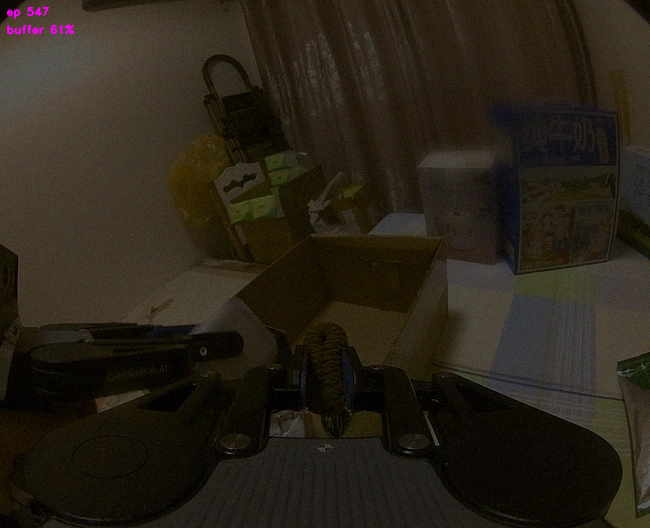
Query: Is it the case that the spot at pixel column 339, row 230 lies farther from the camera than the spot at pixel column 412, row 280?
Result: Yep.
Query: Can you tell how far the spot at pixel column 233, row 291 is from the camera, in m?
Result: About 1.3 meters.
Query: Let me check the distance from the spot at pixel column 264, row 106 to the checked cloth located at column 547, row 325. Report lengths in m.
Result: About 2.0 meters.
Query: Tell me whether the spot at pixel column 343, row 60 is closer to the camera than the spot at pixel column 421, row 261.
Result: Nope.
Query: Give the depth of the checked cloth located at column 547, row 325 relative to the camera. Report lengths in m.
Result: About 0.3 meters.
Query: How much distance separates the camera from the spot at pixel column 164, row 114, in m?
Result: About 1.3 meters.
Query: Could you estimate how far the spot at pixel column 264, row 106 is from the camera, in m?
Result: About 1.8 meters.
